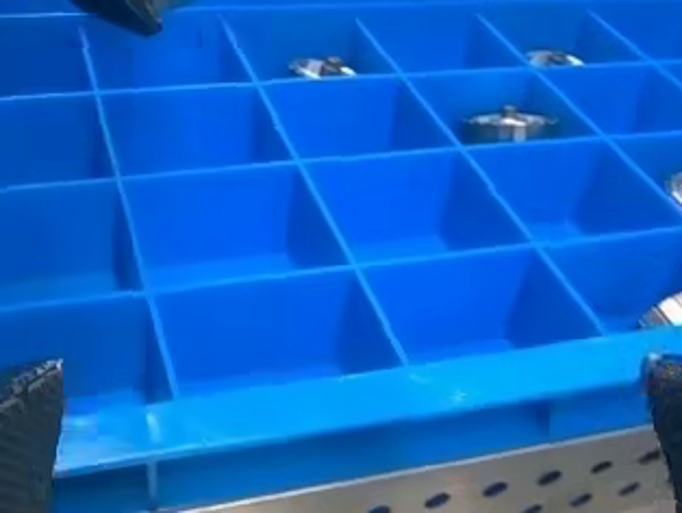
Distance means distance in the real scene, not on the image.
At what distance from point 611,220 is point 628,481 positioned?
0.383ft

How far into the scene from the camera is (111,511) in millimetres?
169

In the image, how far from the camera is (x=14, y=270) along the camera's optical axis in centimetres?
25.9

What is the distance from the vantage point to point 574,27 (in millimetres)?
417

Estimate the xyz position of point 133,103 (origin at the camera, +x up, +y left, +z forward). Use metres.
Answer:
(0.053, 0.072, 0.295)

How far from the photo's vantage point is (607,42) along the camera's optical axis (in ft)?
1.317

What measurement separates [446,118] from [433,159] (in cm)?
5.6

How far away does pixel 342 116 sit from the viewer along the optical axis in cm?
33.5

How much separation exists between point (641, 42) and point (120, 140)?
0.860 feet

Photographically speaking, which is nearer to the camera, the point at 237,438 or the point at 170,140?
the point at 237,438

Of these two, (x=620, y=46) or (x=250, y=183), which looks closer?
(x=250, y=183)

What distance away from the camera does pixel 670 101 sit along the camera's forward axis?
36.4 cm

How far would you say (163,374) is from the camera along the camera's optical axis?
20.6 centimetres

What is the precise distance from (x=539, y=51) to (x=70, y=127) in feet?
0.720

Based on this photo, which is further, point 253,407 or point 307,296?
point 307,296

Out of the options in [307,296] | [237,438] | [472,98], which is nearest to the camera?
[237,438]

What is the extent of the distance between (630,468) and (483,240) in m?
0.092

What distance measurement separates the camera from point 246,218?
27.9 cm

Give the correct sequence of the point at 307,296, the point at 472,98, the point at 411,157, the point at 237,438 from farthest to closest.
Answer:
the point at 472,98
the point at 411,157
the point at 307,296
the point at 237,438

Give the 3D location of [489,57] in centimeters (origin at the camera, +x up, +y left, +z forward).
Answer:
(8.6, -6.4, 38.5)

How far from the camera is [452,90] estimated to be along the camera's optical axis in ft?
1.140

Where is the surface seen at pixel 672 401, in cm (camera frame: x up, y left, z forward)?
(-1.7, -3.8, 10.2)
